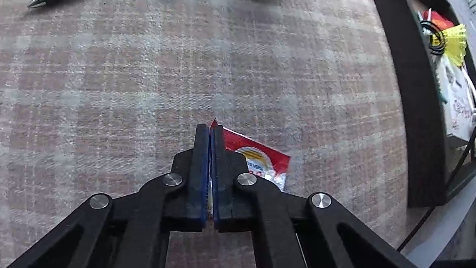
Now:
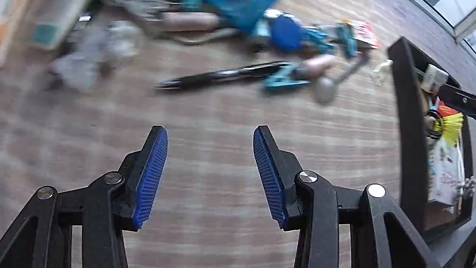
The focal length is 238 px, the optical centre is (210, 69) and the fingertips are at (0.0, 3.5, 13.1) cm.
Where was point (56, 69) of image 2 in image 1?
out of view
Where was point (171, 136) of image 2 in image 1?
[37, 61]
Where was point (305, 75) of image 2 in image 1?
out of view
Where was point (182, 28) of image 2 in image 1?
out of view
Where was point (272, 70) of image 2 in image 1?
out of view
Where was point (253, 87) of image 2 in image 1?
out of view
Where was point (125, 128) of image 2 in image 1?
out of view
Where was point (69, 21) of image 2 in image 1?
out of view
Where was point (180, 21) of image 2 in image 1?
out of view
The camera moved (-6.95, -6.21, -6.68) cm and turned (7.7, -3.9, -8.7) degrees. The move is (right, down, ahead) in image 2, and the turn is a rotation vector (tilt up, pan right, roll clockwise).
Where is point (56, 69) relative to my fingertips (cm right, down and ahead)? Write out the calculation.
Match in image 1: out of view, so can't triangulate
Estimated depth ≈ 17.3 cm
Right of the camera ≈ -13.2 cm
Down from the camera ≈ 0.0 cm
From the fingertips = (right, down, depth) - fingertips = (-13.2, 0.0, 17.3) - (0.0, 3.5, 13.1) = (-13.2, -3.5, 4.2) cm
If I closed now, would that point be between the fingertips? no
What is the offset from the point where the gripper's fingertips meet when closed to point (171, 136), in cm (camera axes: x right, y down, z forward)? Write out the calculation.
Match in image 1: (37, 61)
Lens distortion: too large to triangulate
Estimated depth ≈ 19.9 cm
Right of the camera ≈ -3.4 cm
Down from the camera ≈ 5.8 cm
From the fingertips = (right, down, depth) - fingertips = (-3.4, 5.8, 19.9) - (0.0, 3.5, 13.1) = (-3.4, 2.3, 6.8) cm
If I closed now, would that point be between the fingertips? no
